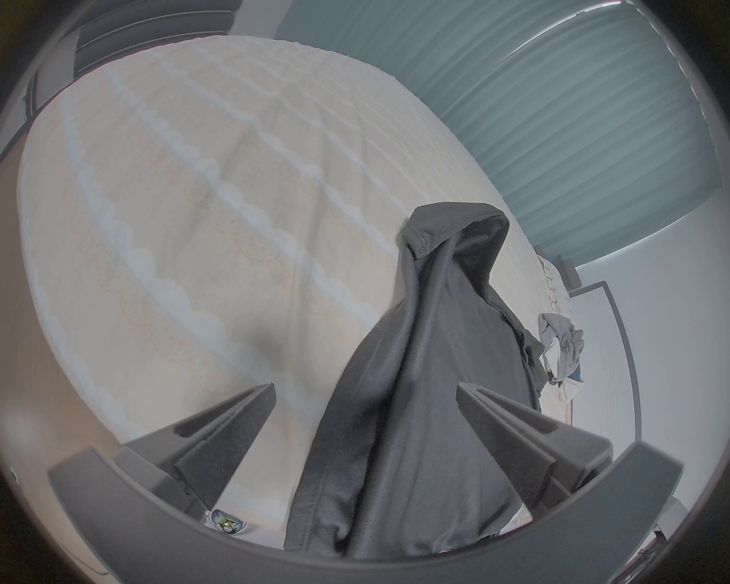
1. Which sits further from the lens, the surface at (489, 159) or the surface at (358, 289)?
The surface at (489, 159) is further.
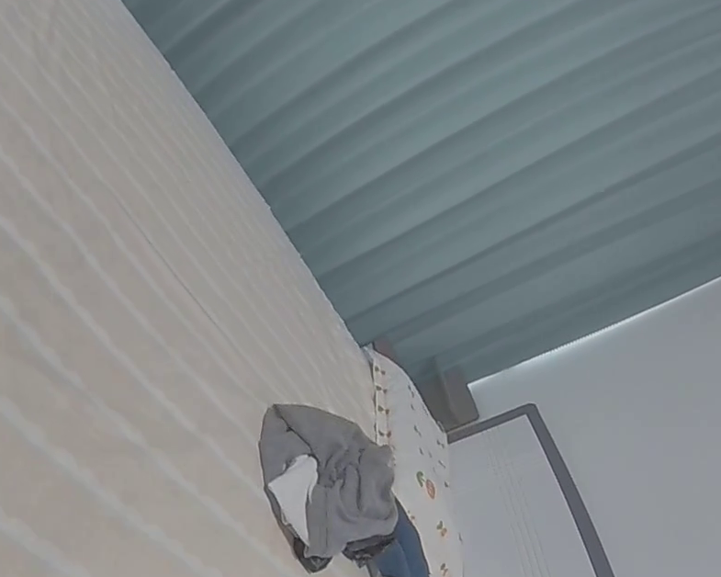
2. Which sits further from the lens, the surface at (39, 33) or the surface at (351, 241)?
The surface at (351, 241) is further.
